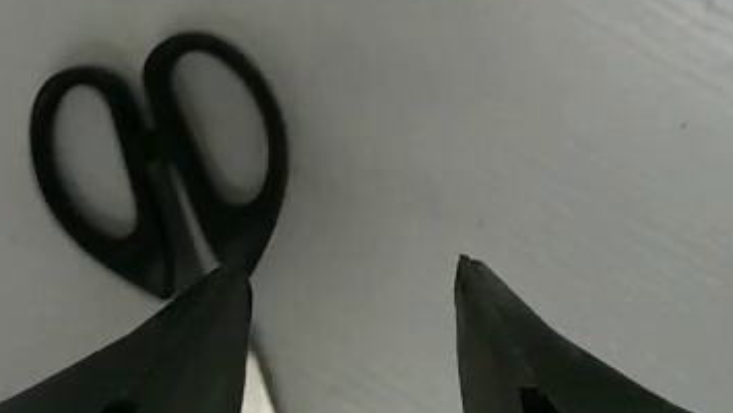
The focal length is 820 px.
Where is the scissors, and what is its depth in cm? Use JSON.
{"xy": [190, 230], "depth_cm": 20.5}
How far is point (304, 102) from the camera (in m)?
0.20
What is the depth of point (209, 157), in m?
0.20
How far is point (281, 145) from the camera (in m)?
0.20
